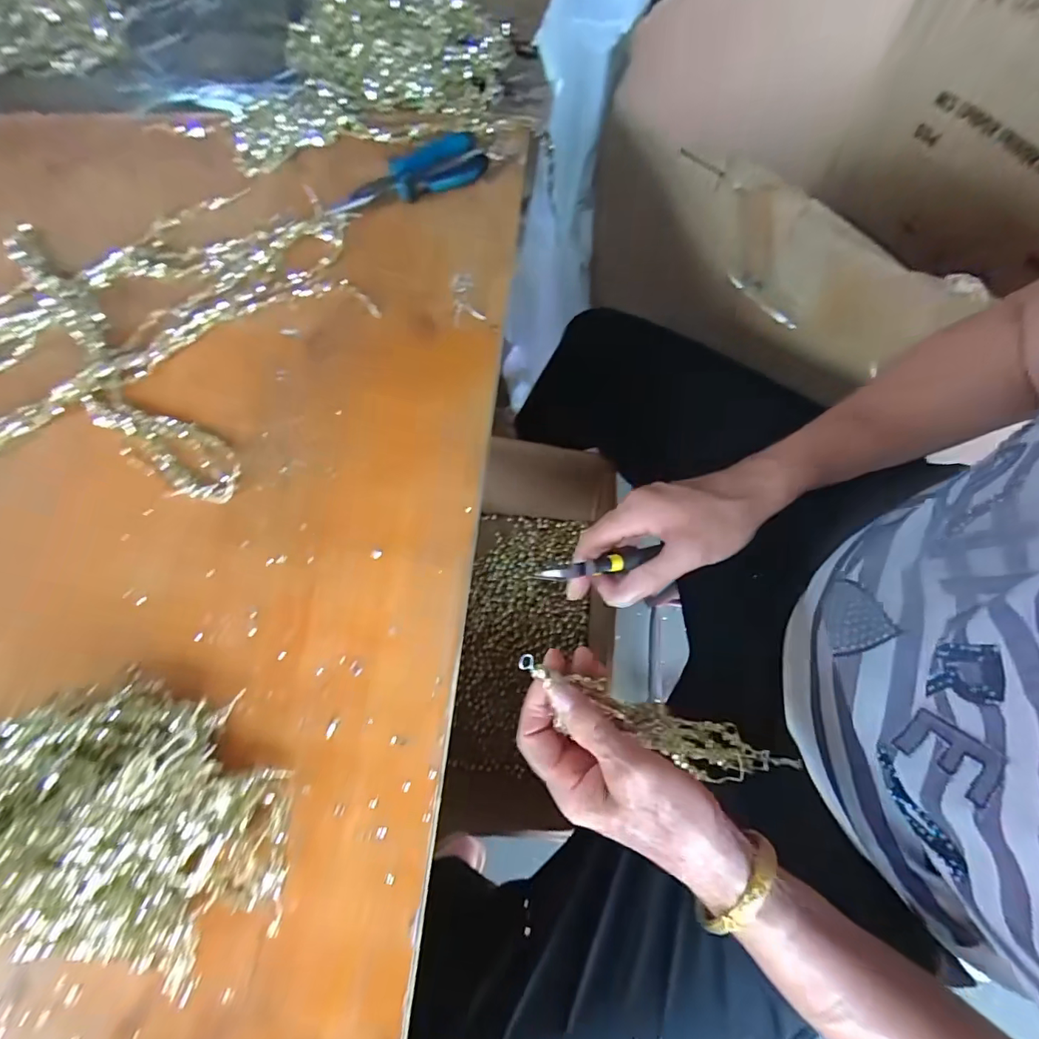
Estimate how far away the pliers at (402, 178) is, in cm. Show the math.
Edges: (332, 209), (490, 163)
Physical size across the line of sight ≈ 15.2 cm
Size in pixels = √((490 - 332)² + (209 - 163)²) = 165 px
Focal length ≈ 490 px
Distance = focal length × physical size / size in pixels = 490 × 15.2 / 165 = 45.1 cm
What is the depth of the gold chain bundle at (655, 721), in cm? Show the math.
Edges: (519, 668), (802, 769)
Physical size across the line of sight ≈ 19.7 cm
Size in pixels = √((802 - 519)² + (769 - 668)²) = 300 px
Distance = focal length × physical size / size in pixels = 490 × 19.7 / 300 = 32.2 cm
